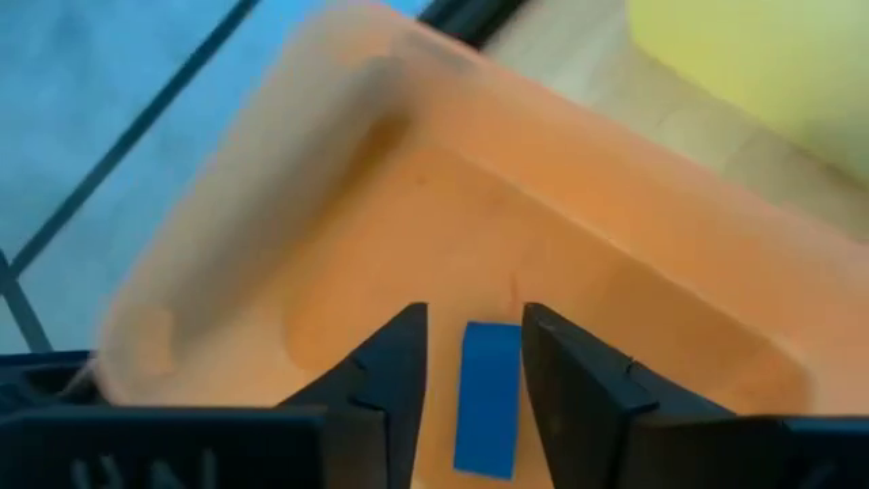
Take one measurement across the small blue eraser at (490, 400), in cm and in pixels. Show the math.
Actual size ≈ 2.0 cm
Edge pixels: (460, 398), (518, 402)
Size in the image = √((518 − 460)² + (402 − 398)²) = 58 px
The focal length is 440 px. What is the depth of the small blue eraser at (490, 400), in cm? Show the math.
Distance = focal length × actual size / size in the image = 440 × 2.0 / 58 = 15.2 cm
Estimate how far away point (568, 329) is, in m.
0.09
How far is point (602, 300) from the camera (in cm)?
15.2
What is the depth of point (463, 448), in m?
0.15
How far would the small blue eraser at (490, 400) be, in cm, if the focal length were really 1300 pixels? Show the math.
Distance = focal length × actual size / size in the image = 1300 × 2.0 / 58 = 44.8 cm
